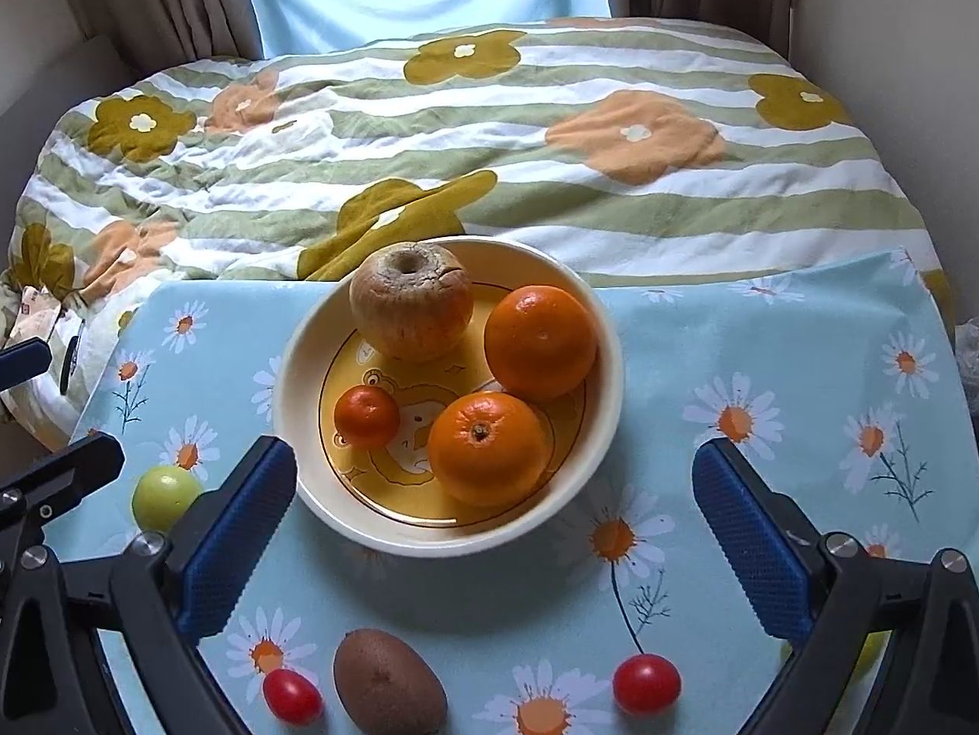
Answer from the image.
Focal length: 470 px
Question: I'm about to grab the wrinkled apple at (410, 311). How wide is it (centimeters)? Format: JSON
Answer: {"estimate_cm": 6.9}

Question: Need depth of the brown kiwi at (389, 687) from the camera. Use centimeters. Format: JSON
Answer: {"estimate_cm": 15.7}

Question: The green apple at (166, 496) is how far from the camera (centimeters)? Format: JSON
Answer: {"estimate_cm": 21.5}

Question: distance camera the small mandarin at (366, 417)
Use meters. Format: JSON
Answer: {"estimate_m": 0.243}

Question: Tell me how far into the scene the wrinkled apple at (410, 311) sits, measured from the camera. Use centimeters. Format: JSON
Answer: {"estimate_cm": 24.6}

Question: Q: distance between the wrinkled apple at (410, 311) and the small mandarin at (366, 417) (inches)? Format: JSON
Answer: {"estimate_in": 2.4}

